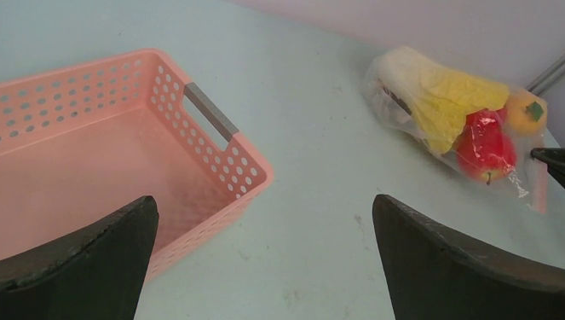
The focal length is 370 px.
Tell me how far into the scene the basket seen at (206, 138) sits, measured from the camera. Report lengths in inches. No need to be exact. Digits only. 16
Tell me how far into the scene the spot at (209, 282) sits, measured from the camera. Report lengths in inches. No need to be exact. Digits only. 14
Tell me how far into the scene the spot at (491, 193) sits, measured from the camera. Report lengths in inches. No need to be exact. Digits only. 25
